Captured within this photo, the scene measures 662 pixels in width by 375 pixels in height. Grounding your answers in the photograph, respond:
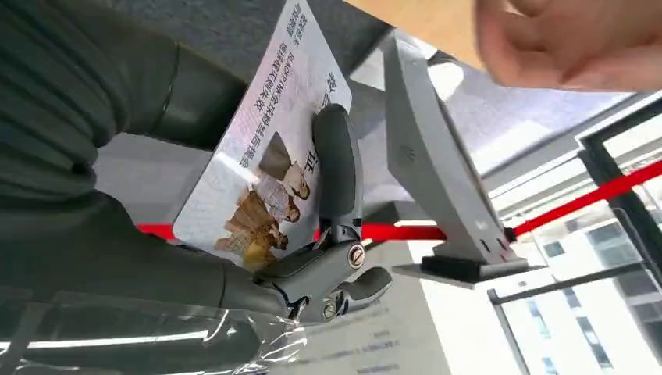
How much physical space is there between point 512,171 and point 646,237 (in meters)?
1.062

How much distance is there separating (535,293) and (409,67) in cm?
288.3

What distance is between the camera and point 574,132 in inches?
108.38

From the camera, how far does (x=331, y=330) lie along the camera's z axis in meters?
3.756

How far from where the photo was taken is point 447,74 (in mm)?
1720

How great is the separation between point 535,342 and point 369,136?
8.881 feet

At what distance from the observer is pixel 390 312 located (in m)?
3.174

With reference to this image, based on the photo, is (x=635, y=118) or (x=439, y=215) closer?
(x=439, y=215)

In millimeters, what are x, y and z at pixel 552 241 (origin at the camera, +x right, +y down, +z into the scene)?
(2127, 500, 3228)

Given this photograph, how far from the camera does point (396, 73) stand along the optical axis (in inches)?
53.47

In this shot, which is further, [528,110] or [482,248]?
[528,110]

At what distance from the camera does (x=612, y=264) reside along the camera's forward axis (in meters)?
2.823

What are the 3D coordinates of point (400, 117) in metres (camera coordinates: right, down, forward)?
(0.270, -0.282, 1.316)

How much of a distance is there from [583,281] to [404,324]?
1.605 metres

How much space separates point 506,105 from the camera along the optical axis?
7.075 feet

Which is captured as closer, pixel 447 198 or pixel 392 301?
pixel 447 198

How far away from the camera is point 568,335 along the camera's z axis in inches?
118.43
